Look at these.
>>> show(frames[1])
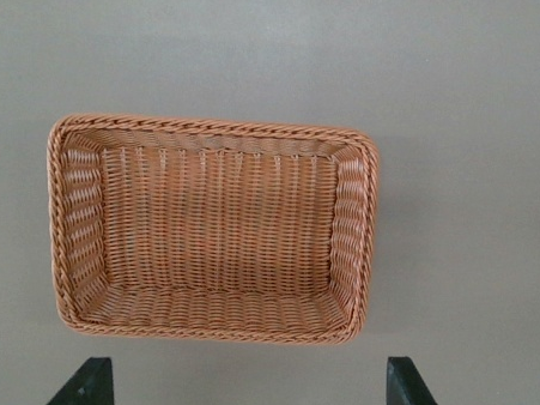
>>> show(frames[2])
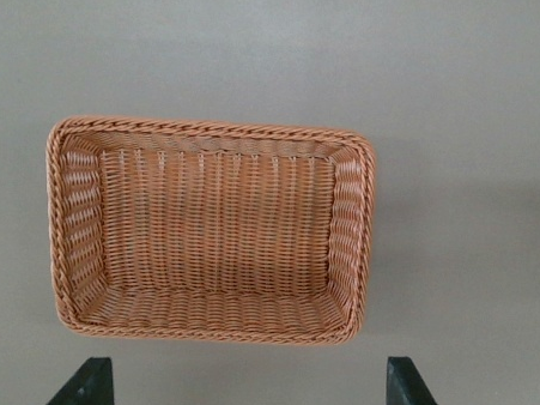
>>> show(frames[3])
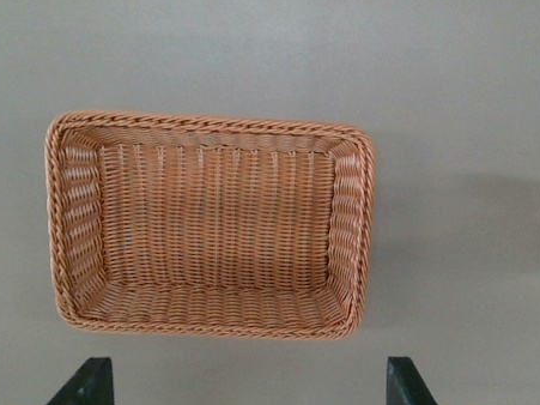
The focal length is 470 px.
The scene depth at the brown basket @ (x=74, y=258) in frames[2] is 52 cm.
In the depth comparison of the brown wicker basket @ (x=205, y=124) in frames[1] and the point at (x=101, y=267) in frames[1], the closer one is the brown wicker basket @ (x=205, y=124) in frames[1].
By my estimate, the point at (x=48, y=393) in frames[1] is 58 cm from the camera.
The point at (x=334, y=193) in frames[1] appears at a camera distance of 54 cm.
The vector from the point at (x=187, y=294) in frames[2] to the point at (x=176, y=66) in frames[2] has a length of 27 cm.
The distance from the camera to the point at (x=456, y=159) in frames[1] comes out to 53 cm.
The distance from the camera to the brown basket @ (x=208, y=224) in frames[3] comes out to 55 cm.
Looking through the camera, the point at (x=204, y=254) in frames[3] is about 56 cm away.
